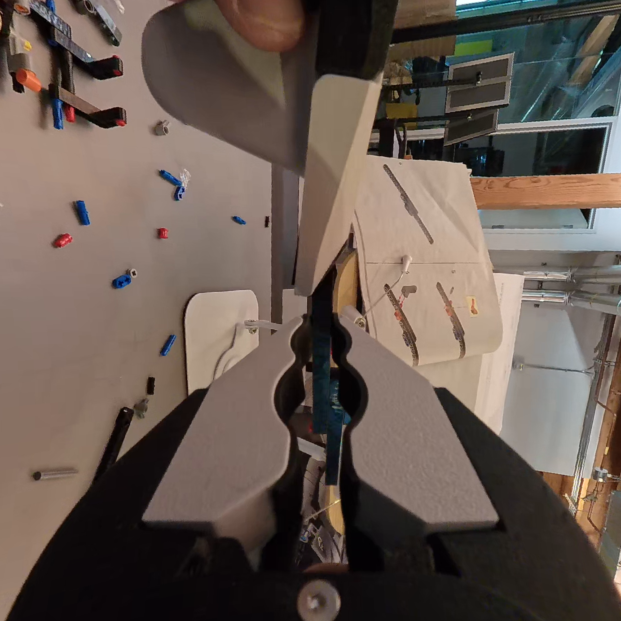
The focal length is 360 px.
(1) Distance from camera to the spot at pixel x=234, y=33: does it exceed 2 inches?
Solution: yes
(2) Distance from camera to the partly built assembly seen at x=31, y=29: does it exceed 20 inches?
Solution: no
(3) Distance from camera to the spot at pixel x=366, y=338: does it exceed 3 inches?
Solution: yes
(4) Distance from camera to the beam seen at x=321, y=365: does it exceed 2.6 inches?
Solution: yes
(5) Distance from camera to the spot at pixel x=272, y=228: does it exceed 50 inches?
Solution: no
